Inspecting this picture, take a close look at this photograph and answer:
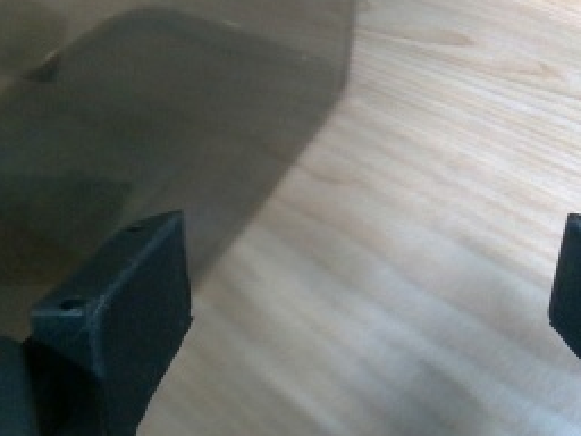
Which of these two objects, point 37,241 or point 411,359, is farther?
point 37,241

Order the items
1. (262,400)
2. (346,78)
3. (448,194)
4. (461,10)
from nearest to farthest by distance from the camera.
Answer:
(262,400) < (448,194) < (346,78) < (461,10)

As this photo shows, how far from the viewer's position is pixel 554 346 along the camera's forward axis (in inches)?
4.89

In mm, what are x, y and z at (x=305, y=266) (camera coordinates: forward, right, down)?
(145, 5, 14)

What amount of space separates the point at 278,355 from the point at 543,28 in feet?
0.58

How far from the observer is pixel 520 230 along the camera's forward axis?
0.479 feet

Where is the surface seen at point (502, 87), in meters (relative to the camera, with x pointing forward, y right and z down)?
(0.184, 0.082, -0.050)

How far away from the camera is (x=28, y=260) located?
156 mm

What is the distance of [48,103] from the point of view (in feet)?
0.66

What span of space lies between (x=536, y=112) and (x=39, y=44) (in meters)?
0.21

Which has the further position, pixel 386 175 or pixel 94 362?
pixel 386 175

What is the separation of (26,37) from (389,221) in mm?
188

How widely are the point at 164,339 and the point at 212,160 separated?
0.10 meters

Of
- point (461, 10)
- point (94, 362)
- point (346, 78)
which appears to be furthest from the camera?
point (461, 10)

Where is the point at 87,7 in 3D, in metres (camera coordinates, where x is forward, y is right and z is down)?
(0.241, -0.096, -0.100)

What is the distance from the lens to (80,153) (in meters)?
0.18

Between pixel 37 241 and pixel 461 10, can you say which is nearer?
pixel 37 241

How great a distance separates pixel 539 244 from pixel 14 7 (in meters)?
0.26

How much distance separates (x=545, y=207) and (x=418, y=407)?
0.08 meters

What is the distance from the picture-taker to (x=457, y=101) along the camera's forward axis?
0.18 metres

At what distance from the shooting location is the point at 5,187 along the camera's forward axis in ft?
0.57

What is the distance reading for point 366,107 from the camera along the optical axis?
18.4 centimetres

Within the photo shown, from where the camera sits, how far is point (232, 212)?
16.0cm
